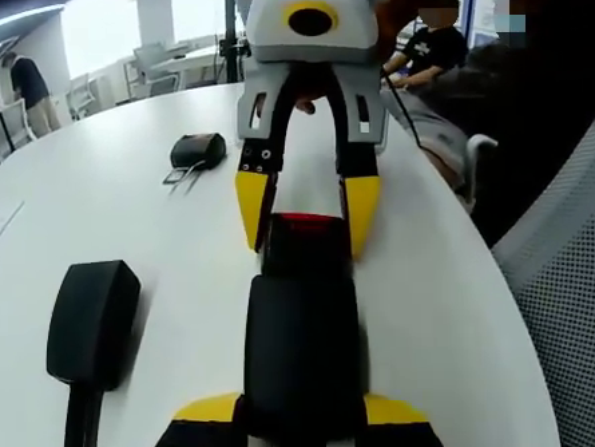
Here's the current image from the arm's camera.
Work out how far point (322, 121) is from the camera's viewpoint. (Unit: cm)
Around 37.9cm.
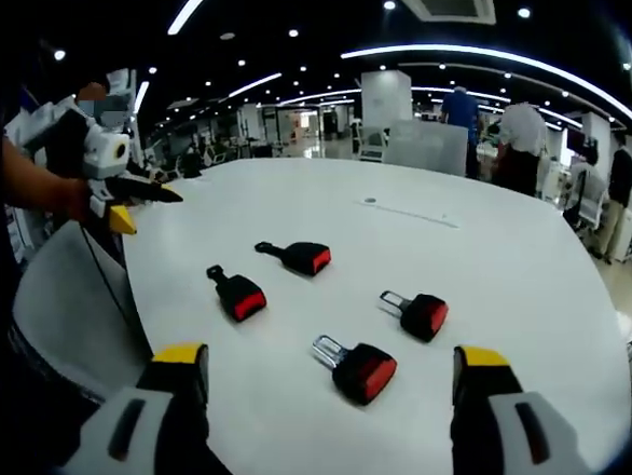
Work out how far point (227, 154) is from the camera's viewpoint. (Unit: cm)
Around 563.0cm.
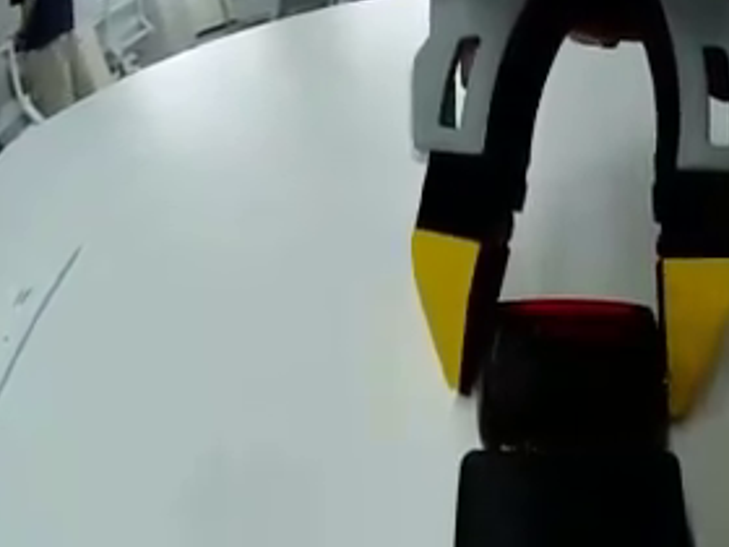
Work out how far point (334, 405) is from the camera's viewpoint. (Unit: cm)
Around 17.5cm.
